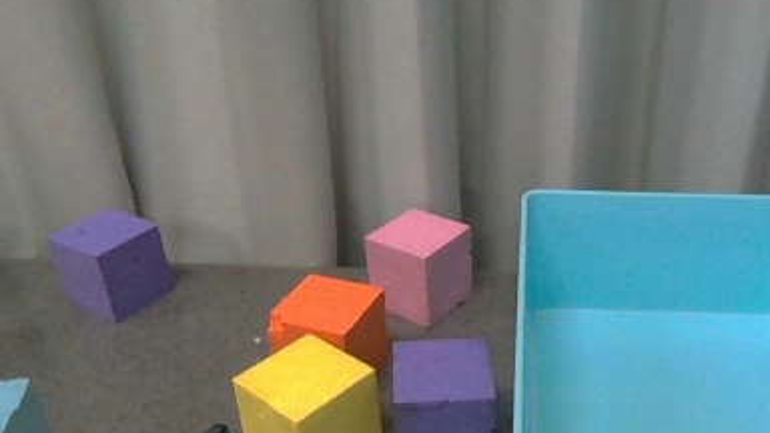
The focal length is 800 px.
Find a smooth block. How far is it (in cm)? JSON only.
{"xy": [422, 253], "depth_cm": 58.9}
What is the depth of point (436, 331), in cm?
60.9
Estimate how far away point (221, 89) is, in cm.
62.2
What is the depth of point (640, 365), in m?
0.569
